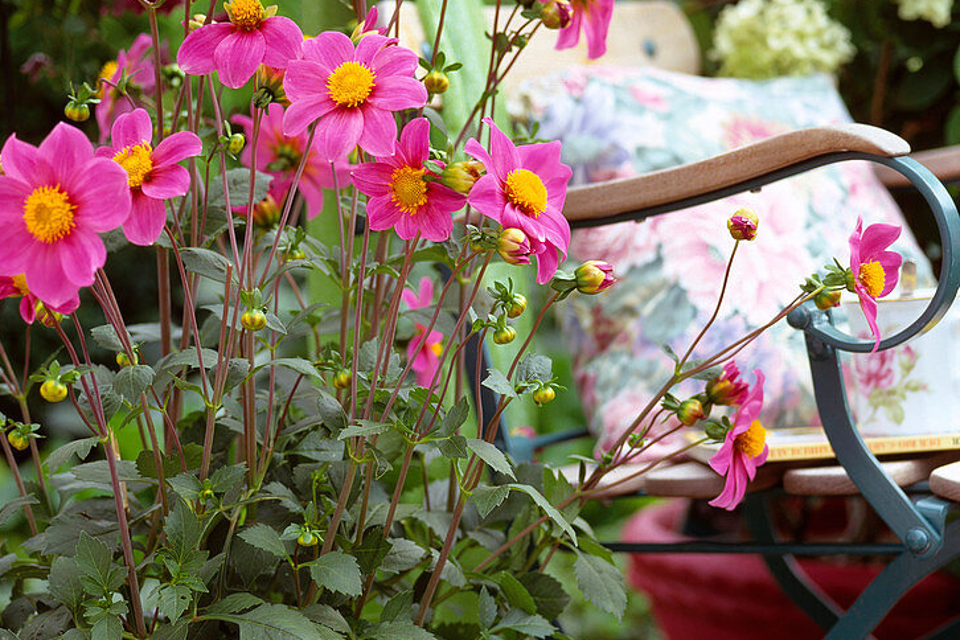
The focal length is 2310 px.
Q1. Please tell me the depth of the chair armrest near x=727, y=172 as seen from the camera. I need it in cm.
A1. 203.1cm

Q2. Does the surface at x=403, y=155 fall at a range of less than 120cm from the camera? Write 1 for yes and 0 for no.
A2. 0

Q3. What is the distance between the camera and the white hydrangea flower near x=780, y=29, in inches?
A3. 108.5in

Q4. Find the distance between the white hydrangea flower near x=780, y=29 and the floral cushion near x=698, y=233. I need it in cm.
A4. 49.8cm

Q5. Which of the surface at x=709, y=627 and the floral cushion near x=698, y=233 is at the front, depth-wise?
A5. The floral cushion near x=698, y=233

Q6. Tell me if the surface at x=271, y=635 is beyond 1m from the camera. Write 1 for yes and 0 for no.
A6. 1

